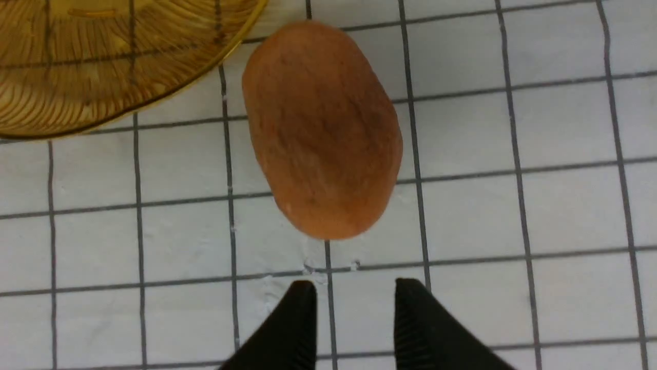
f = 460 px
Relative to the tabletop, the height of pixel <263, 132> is 1.9 in.
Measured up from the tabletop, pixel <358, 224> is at 1.6 in.
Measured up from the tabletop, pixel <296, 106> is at 2.3 in.
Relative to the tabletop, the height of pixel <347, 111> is 2.3 in.
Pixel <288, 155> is 2.1 in above the tabletop.
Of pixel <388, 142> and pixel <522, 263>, pixel <388, 142> is higher.
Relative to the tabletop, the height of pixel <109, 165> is 0.0 in.
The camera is 9.1 in above the tabletop.
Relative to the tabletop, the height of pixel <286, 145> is 2.1 in.
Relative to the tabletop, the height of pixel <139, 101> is 0.7 in.
